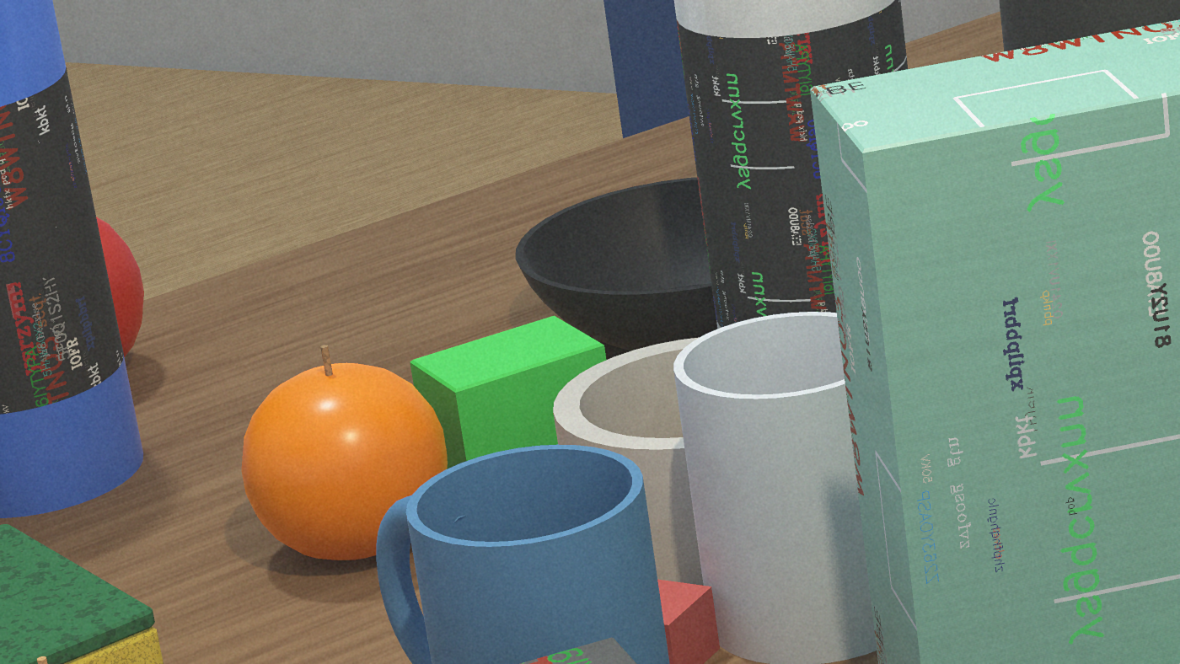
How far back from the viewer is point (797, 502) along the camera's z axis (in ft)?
3.346

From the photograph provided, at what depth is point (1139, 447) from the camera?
2.902 feet

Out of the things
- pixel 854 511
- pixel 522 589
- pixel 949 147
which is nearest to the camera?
pixel 949 147

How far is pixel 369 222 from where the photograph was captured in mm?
4091

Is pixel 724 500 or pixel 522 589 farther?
pixel 724 500

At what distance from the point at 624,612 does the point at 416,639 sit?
9.4 cm

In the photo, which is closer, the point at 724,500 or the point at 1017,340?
the point at 1017,340

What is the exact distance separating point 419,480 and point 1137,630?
0.306 metres

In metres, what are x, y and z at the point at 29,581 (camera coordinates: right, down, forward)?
(-0.175, 0.078, 1.076)

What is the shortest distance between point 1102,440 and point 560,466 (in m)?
0.173

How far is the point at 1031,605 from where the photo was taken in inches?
35.23

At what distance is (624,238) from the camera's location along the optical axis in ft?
4.431

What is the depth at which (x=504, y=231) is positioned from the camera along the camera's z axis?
1.445m

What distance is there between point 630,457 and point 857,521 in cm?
9.5

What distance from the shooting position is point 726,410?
1.016 meters

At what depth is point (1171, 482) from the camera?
889mm

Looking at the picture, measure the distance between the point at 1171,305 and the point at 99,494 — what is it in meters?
0.492

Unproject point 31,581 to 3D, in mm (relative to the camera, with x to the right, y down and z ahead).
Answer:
(-174, 78, 1076)

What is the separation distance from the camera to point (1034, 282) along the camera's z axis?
86.4cm

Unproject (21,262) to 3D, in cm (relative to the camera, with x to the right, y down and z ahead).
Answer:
(-19.8, -2.4, 119.9)

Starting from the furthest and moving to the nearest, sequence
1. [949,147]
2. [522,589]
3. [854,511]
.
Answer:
[854,511], [522,589], [949,147]

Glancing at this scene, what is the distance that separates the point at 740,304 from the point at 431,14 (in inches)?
133.79

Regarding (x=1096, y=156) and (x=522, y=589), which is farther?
(x=522, y=589)
